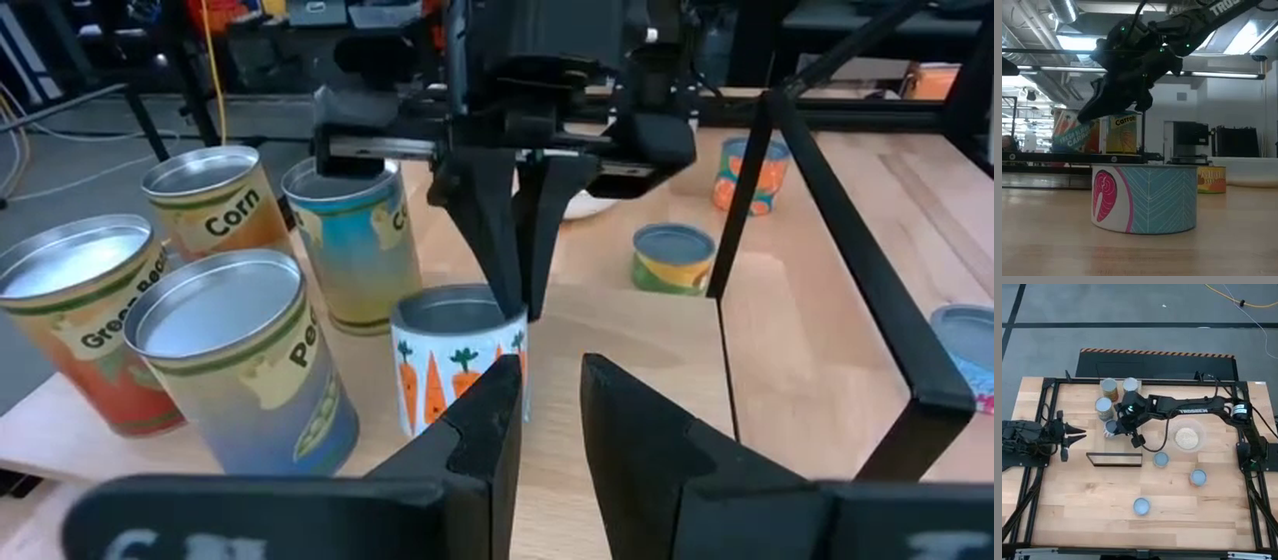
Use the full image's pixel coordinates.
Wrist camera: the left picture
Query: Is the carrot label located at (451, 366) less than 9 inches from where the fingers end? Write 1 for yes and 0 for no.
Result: 1
